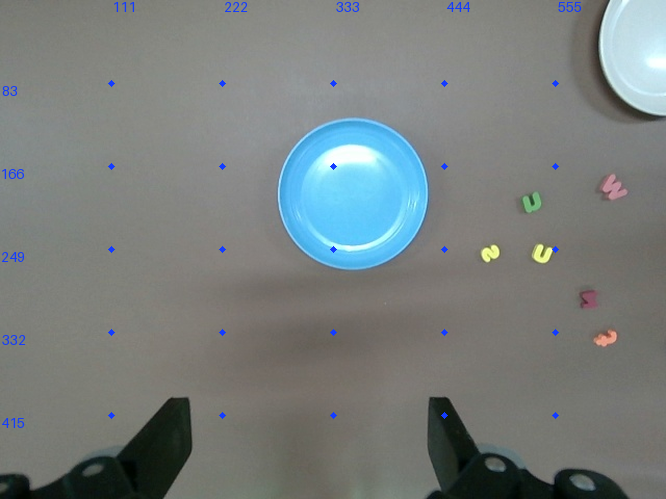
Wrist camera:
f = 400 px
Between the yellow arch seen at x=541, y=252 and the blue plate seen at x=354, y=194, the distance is two hundred seventy-eight millimetres.
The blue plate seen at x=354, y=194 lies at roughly five hundred forty-nine millimetres from the camera.
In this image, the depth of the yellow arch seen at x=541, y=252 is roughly five hundred sixty-eight millimetres.
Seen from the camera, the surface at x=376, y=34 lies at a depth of five hundred sixteen millimetres.
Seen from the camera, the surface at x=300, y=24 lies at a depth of five hundred fourteen millimetres.
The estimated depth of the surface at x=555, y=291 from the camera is five hundred eighty-one millimetres.
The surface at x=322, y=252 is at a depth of five hundred fifty-three millimetres.
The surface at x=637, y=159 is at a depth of five hundred forty-seven millimetres.
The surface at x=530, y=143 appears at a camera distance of five hundred forty-three millimetres.
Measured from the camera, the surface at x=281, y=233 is five hundred sixty-three millimetres away.
